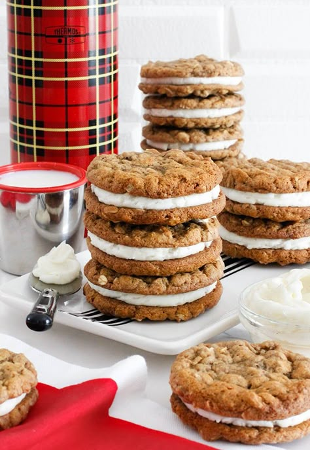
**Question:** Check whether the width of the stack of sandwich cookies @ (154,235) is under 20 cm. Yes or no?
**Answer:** Yes.

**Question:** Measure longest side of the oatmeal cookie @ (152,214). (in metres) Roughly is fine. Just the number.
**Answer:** 0.07

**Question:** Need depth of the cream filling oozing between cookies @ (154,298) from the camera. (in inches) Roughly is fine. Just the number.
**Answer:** 28

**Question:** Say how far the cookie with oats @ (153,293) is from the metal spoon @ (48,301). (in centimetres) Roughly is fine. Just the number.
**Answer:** 6

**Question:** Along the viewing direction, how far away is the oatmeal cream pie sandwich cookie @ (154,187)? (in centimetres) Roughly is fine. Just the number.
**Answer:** 69

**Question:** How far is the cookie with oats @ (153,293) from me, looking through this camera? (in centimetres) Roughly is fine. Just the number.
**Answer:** 71

